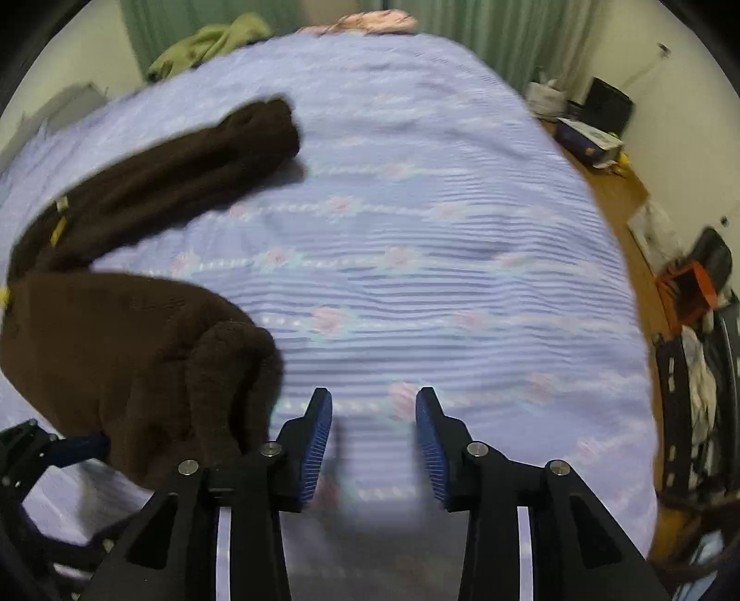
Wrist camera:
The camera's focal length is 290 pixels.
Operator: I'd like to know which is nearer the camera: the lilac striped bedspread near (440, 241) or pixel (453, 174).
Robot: the lilac striped bedspread near (440, 241)
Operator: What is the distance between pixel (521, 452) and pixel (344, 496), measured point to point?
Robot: ~111mm
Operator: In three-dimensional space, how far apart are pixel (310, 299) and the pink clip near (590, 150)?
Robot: I can't answer that: there isn't a pink clip in the photo.
